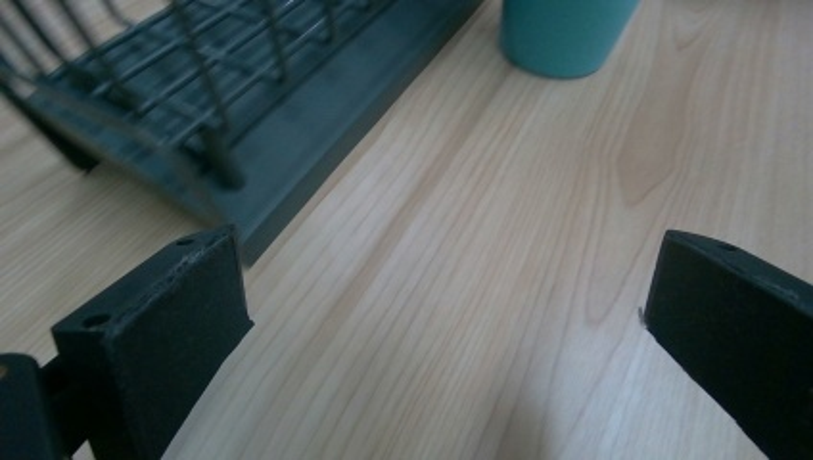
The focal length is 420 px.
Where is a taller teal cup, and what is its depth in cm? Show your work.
Pixel: (560, 33)
Endpoints: (501, 39), (616, 39)
Apparent size = 616 - 501 = 115 px
Real size ≈ 5.5 cm
Distance from the camera = focal length * real size / apparent size = 420 * 5.5 / 115 = 20.1 cm
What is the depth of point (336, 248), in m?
0.16
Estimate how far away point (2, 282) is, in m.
0.15
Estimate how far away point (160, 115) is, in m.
0.14
